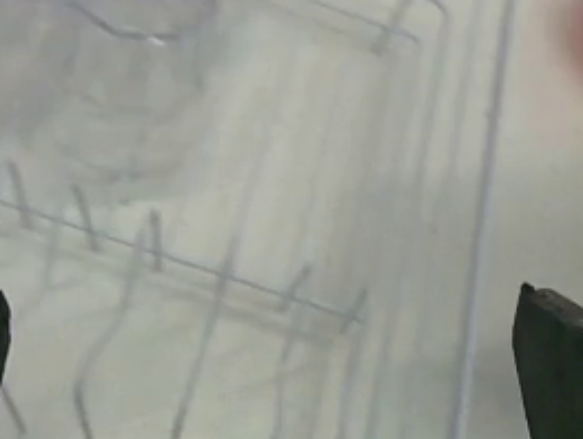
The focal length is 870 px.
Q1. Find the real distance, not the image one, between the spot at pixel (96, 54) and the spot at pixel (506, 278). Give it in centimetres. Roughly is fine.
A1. Roughly 26 centimetres

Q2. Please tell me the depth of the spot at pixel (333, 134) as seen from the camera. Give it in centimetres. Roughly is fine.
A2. Roughly 49 centimetres

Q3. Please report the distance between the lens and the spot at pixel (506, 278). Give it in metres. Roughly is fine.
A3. Roughly 0.48 metres

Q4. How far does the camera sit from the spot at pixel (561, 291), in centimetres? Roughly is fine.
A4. Roughly 49 centimetres

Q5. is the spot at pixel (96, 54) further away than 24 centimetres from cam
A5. Yes

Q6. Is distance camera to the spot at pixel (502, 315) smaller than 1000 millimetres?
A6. Yes

